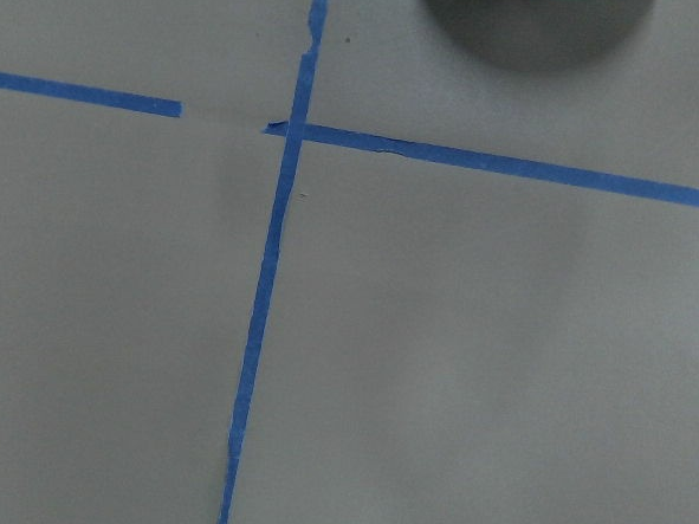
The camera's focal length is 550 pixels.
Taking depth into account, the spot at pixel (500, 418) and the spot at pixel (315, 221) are sixteen centimetres apart.
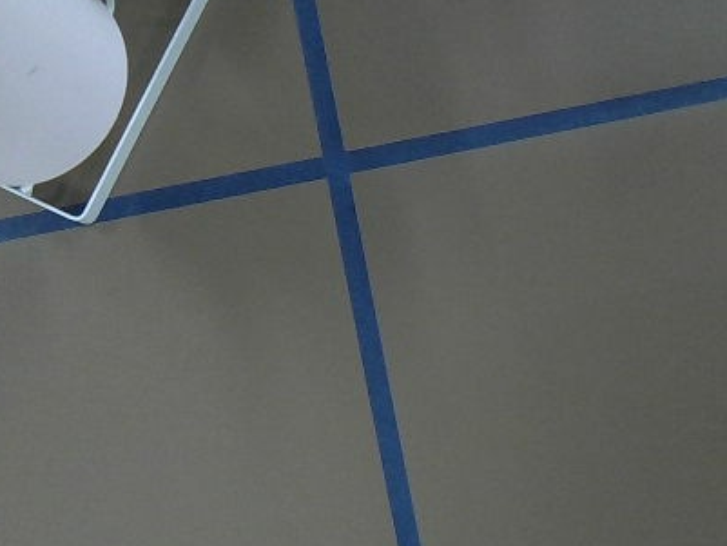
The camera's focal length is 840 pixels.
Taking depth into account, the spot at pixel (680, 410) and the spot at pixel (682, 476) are three centimetres apart.
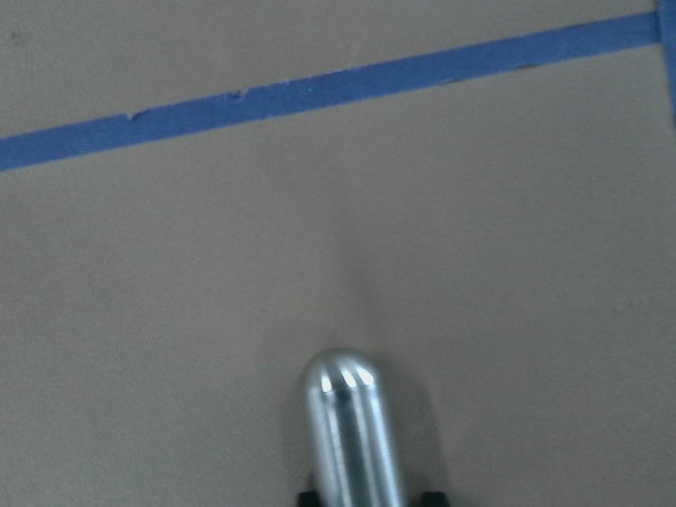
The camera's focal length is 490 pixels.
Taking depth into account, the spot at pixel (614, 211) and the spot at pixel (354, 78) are nine centimetres apart.
